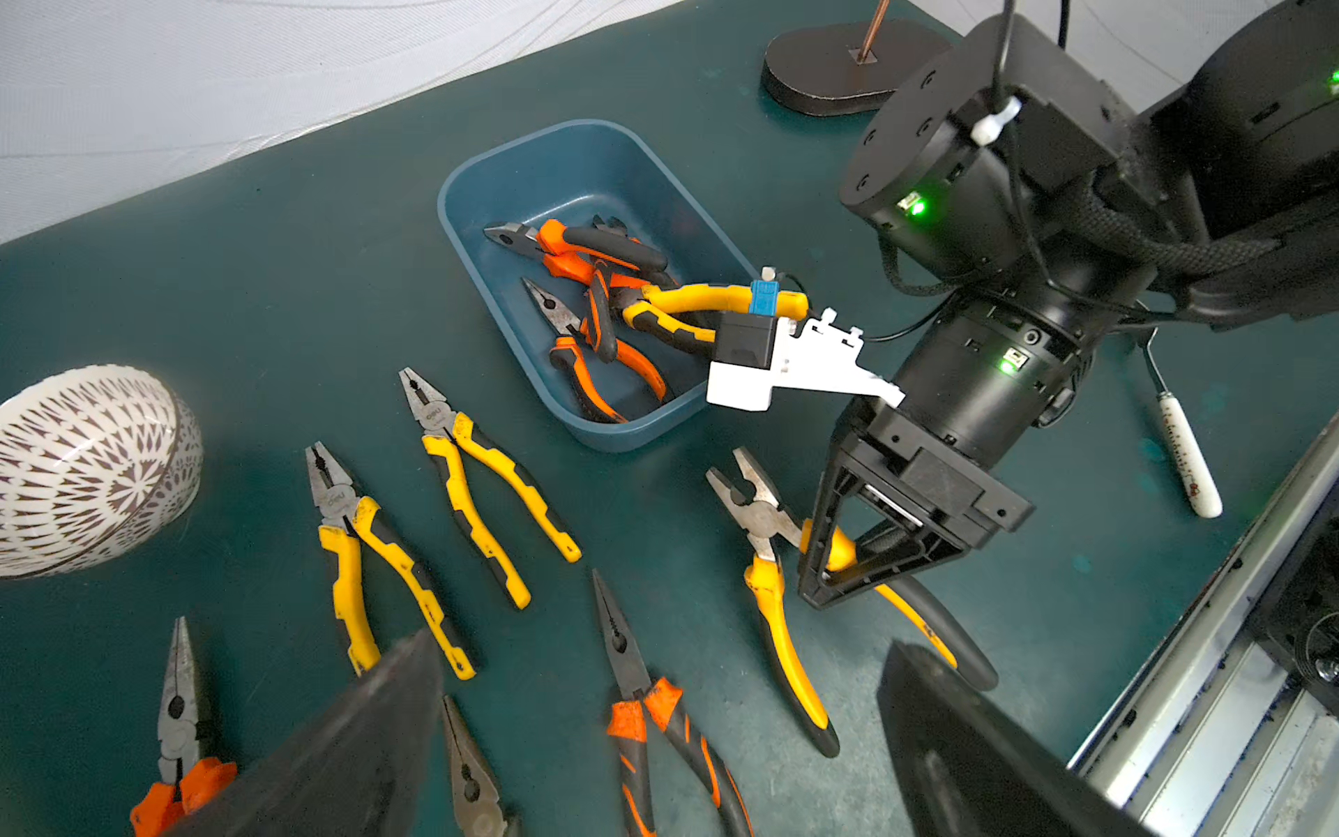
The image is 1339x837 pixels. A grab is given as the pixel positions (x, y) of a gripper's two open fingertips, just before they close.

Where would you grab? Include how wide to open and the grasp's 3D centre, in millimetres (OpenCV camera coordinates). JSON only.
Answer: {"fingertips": [[732, 610], [797, 587]], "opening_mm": 43, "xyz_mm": [63, 111, 288]}

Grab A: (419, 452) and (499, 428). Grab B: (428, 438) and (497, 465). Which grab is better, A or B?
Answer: A

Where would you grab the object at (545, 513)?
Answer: [[446, 522], [531, 460]]

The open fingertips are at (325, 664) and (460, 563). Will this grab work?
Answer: Yes

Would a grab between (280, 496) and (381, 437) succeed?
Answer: No

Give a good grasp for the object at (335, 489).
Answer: [[321, 601], [428, 529]]

